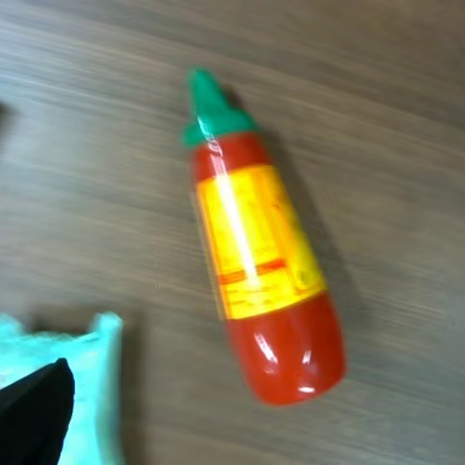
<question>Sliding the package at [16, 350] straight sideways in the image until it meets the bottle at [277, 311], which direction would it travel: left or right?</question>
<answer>right</answer>
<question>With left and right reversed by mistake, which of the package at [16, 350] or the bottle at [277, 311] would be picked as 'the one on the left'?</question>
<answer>the bottle</answer>
